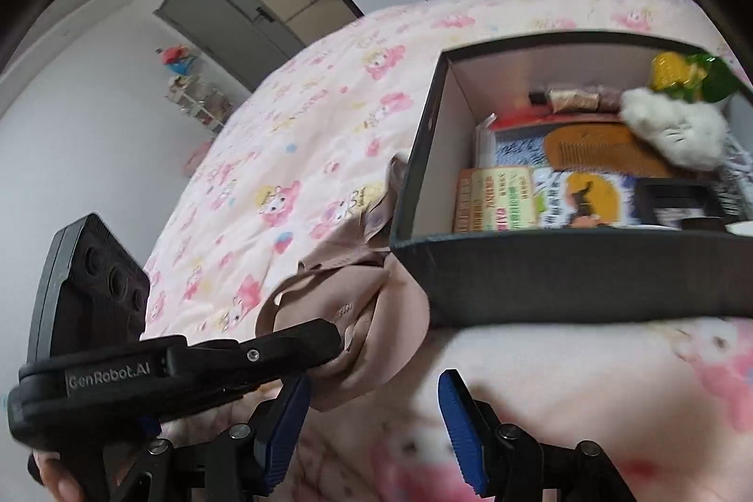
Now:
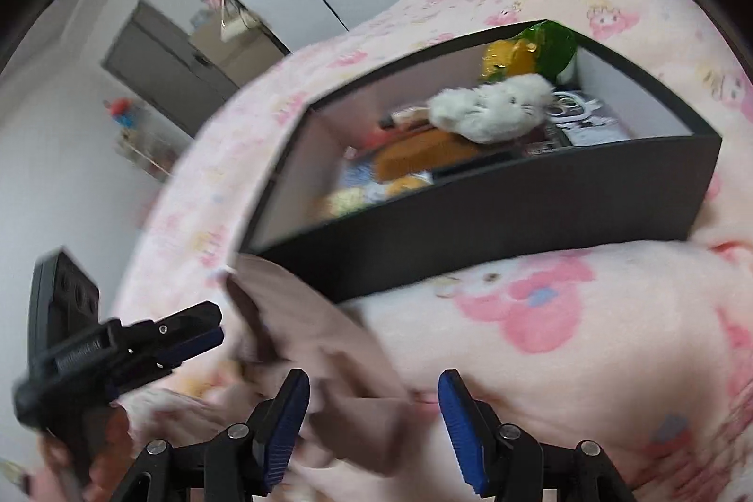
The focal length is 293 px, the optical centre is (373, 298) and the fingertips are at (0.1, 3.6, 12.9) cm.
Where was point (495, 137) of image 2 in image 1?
[692, 165]
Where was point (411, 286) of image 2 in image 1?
[627, 329]
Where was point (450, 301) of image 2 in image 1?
[690, 364]
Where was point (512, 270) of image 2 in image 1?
[733, 339]
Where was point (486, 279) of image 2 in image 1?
[717, 345]
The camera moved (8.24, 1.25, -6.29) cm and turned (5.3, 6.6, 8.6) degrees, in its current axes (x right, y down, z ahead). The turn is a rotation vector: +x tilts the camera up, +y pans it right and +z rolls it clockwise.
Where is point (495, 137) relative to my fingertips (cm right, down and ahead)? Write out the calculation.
Same point in image 1: (692, 165)
Lens distortion: too large to triangulate
Depth ≈ 16.4 cm
Right of the camera ≈ 8.3 cm
Down from the camera ≈ -10.9 cm
From the fingertips = (right, down, depth) - fingertips = (8.3, -10.9, 16.4) - (0.1, 3.6, 12.9) = (8.2, -14.5, 3.5) cm
Between the fingers? no
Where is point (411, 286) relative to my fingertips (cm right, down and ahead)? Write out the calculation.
Same point in image 1: (627, 329)
Lens distortion: too large to triangulate
Depth ≈ 16.4 cm
Right of the camera = (x - centre x) × depth / focal length = (411 - 373) × 16.4 / 293 = 2.1 cm
Down from the camera = (y - centre y) × depth / focal length = (286 - 298) × 16.4 / 293 = -0.7 cm
From the fingertips = (right, down, depth) - fingertips = (2.1, -0.7, 16.4) - (0.1, 3.6, 12.9) = (2.0, -4.3, 3.5) cm
Between the fingers? no
